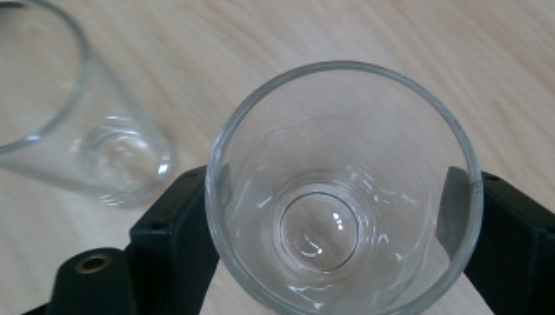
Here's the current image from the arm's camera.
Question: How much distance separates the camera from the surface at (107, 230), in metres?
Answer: 0.225m.

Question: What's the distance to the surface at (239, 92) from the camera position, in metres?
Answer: 0.253m.

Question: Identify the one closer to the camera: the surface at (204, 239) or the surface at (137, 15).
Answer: The surface at (204, 239).

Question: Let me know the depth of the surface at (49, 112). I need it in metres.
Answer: 0.249m.

